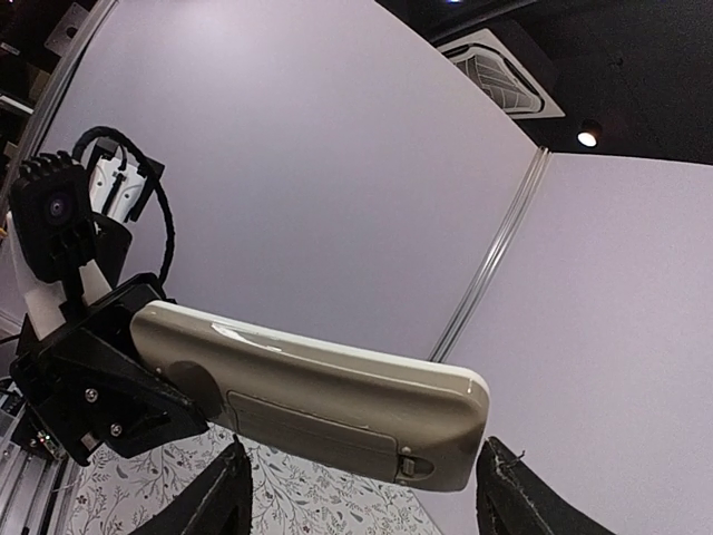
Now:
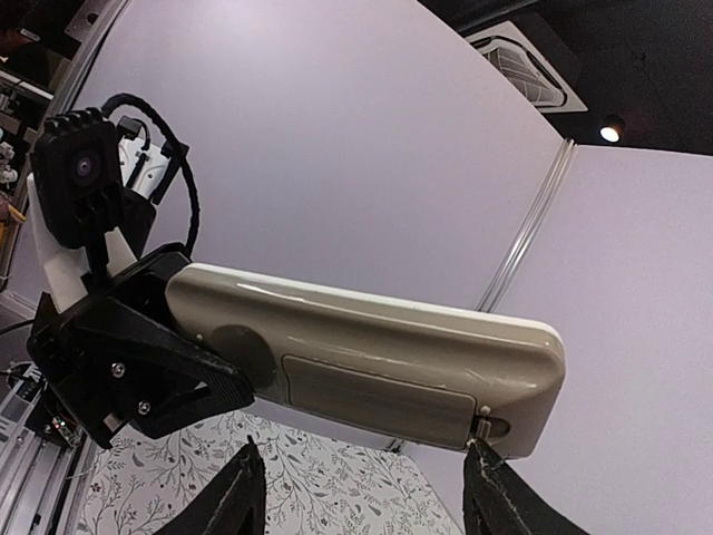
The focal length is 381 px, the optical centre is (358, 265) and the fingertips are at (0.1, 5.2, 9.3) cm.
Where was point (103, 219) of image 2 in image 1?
[76, 254]
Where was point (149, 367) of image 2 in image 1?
[119, 393]
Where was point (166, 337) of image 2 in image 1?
[131, 368]
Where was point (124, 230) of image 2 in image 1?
[98, 260]
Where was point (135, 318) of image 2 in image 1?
[104, 349]
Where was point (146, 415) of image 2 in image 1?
[118, 436]
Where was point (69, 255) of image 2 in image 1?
[46, 288]
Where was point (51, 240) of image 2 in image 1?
[29, 273]
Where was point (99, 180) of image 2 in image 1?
[71, 219]
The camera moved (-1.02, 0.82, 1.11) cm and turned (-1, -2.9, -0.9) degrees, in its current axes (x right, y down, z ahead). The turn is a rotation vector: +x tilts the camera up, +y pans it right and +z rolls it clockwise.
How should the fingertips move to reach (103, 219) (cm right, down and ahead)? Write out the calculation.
In image 1: (76, 254)
Lens distortion: too large to triangulate
Depth ≈ 13.5 cm
Right of the camera ≈ -10.8 cm
Down from the camera ≈ -2.0 cm
From the fingertips = (right, down, depth) - fingertips = (-10.8, -2.0, 13.5) - (0.1, 5.2, 9.3) = (-10.9, -7.2, 4.2) cm
Between the fingers? no
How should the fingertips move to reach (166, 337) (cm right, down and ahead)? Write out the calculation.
In image 1: (131, 368)
Lens distortion: too large to triangulate
Depth ≈ 11.9 cm
Right of the camera ≈ -6.6 cm
Down from the camera ≈ 2.5 cm
From the fingertips = (right, down, depth) - fingertips = (-6.6, 2.5, 11.9) - (0.1, 5.2, 9.3) = (-6.7, -2.7, 2.6) cm
Between the fingers? no
